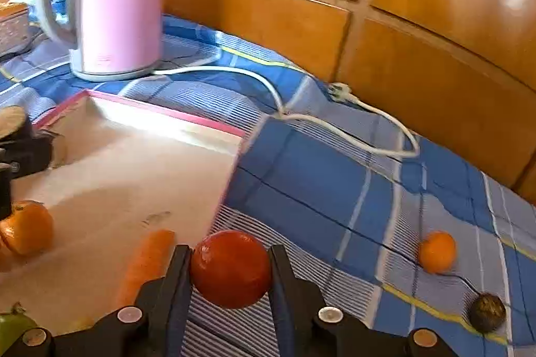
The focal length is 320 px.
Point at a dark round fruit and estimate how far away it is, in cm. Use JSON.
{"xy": [485, 313], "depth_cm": 19.1}
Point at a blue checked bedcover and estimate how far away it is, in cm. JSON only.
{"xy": [349, 214], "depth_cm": 28.8}
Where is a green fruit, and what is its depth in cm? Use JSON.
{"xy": [8, 327], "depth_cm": 12.3}
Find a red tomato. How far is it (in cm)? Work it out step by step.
Location: (228, 266)
Opposite edges: (190, 269), (270, 269)
Span in pixels = 270 - 190 = 80 px
Actual span ≈ 2.8 cm
Distance from the camera = focal length × actual span / span in pixels = 320 × 2.8 / 80 = 11.2 cm
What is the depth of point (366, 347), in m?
0.062
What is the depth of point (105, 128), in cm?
31.9
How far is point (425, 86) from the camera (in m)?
0.419
